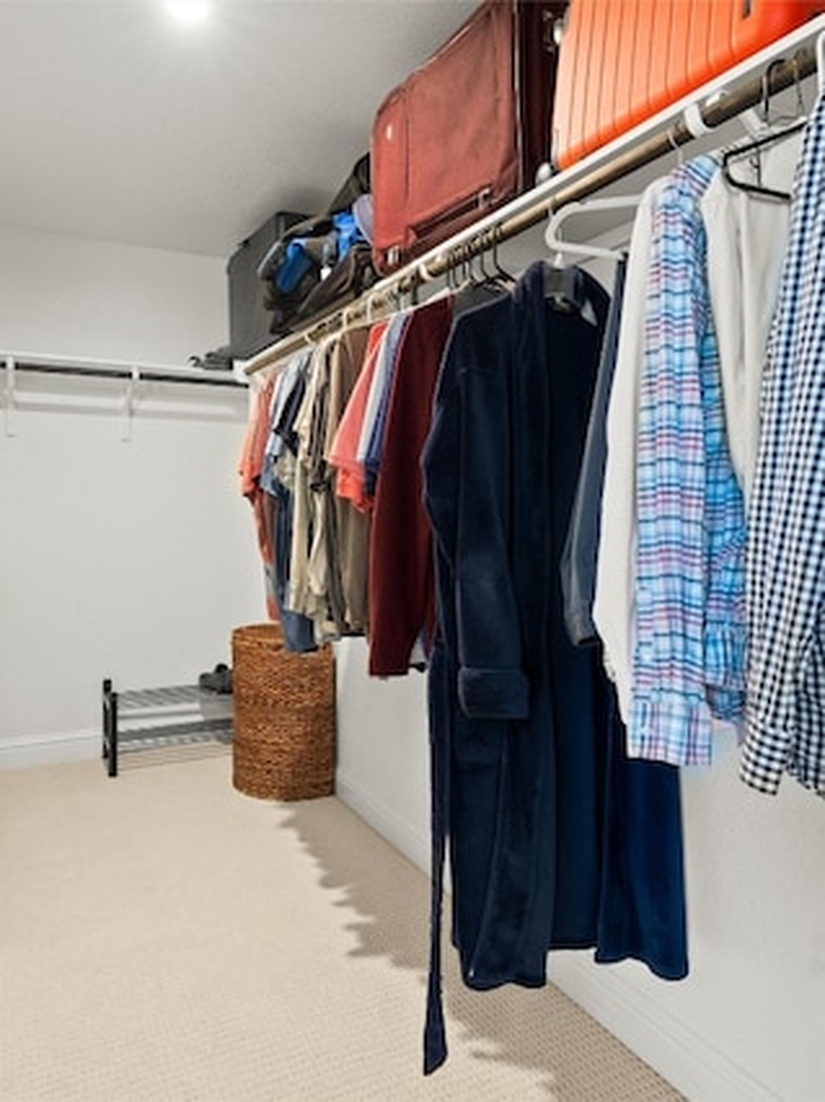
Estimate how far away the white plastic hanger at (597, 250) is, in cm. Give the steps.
Edge pixels: (556, 264), (640, 196)
Physical size ≈ 18.3 cm
Size in the image = √((640 - 556)² + (264 - 196)²) = 108 px
Focal length ≈ 830 px
Depth = focal length · physical size / size in the image = 830 · 18.3 / 108 = 140.6 cm
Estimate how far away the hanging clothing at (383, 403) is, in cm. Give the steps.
Edge pixels: (406, 311), (368, 495)
Physical size ≈ 39.1 cm
Size in the image = √((406 - 368)² + (495 - 311)²) = 188 px
Depth = focal length · physical size / size in the image = 830 · 39.1 / 188 = 172.6 cm
